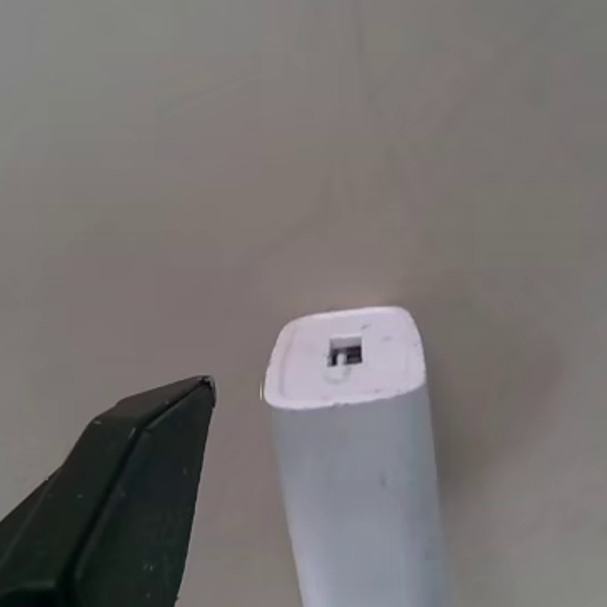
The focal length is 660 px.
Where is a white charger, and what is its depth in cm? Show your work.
Location: (354, 484)
Edges: (283, 497), (437, 482)
Size in the image = √((437 − 283)² + (497 − 482)²) = 155 px
Real size ≈ 2.5 cm
Distance = focal length × real size / size in the image = 660 × 2.5 / 155 = 10.6 cm
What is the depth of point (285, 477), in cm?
10.2
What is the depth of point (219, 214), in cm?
11.5
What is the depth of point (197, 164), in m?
0.112
